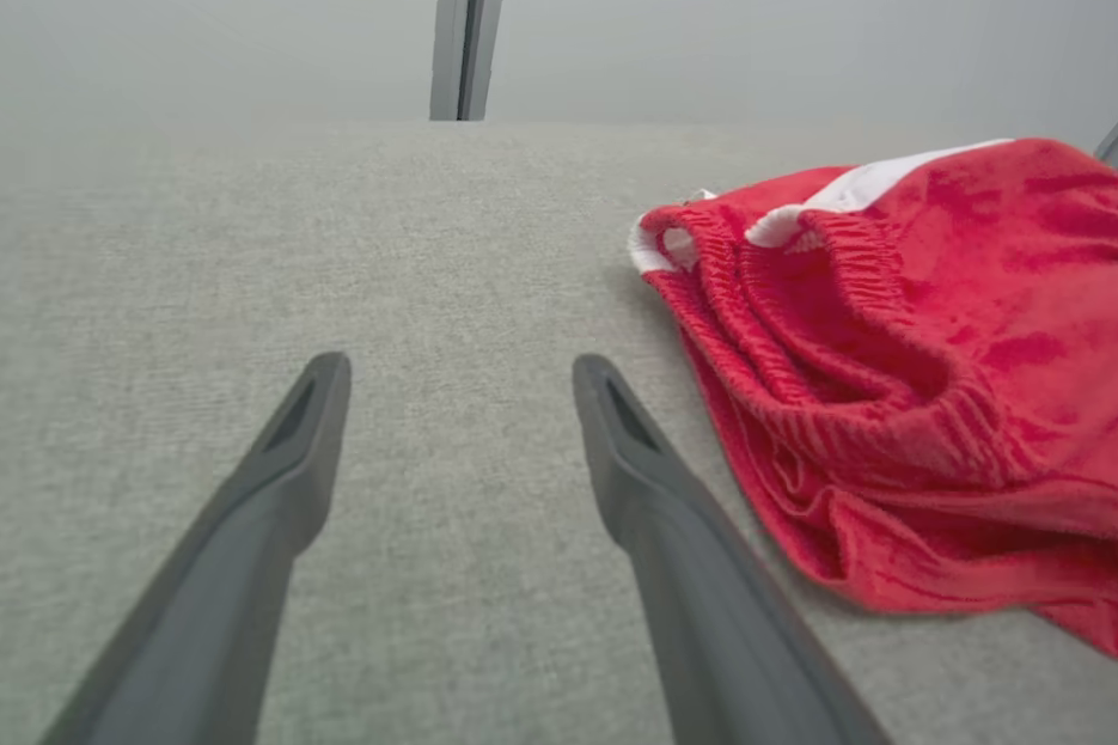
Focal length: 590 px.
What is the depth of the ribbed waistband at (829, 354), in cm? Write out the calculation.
Actual size ≈ 5.2 cm
Edges: (750, 412), (904, 300)
Apparent size = √((904 - 750)² + (412 - 300)²) = 190 px
Distance = focal length × actual size / apparent size = 590 × 5.2 / 190 = 16.1 cm
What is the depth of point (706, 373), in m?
0.175
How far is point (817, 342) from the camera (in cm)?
16.4
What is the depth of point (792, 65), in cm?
68.0
